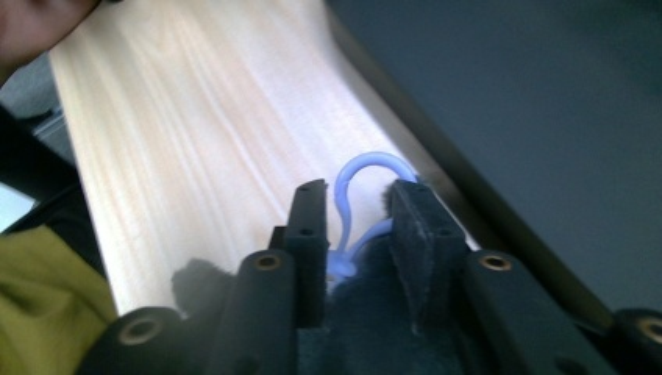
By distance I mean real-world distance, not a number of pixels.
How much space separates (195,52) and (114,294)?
138mm

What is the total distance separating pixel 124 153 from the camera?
18.3cm

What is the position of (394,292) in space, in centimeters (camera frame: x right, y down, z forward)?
(2.0, 3.4, 10.9)

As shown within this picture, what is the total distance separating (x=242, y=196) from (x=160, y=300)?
5.9cm

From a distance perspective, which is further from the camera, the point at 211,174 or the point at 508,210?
the point at 211,174

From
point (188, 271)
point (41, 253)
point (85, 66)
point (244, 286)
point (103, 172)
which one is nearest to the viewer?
point (244, 286)

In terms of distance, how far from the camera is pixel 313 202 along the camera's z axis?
9.1 cm

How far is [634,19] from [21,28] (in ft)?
1.105

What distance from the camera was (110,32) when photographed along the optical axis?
22.4 cm

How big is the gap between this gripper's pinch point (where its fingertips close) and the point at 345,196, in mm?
38

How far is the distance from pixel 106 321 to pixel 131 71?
15.9cm

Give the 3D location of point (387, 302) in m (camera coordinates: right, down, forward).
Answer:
(0.018, 0.036, 0.106)

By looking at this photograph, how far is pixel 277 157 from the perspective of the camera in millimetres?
164

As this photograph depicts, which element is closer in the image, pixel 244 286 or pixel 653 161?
pixel 244 286

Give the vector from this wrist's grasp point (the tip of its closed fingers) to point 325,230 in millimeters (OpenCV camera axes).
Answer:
(-10, 4, -32)

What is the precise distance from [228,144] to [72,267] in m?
0.170

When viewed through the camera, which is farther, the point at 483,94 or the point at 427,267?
the point at 483,94

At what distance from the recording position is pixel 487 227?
0.441 feet

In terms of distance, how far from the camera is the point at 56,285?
231mm

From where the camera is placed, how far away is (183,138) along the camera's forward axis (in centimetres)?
17.9

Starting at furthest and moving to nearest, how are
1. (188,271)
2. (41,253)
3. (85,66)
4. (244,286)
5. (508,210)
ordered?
(41,253)
(85,66)
(188,271)
(508,210)
(244,286)

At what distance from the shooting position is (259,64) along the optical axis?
0.187 m

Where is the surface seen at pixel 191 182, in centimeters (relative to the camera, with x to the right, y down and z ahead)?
(-6.9, -0.3, 16.9)

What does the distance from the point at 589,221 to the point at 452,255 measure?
0.295 feet

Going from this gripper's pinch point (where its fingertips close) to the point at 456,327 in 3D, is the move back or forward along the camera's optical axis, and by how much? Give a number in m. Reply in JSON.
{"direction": "back", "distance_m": 0.043}

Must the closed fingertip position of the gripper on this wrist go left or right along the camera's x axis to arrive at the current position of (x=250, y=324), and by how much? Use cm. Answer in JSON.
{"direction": "left", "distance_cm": 2.1}

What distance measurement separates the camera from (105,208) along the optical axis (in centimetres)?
17.2
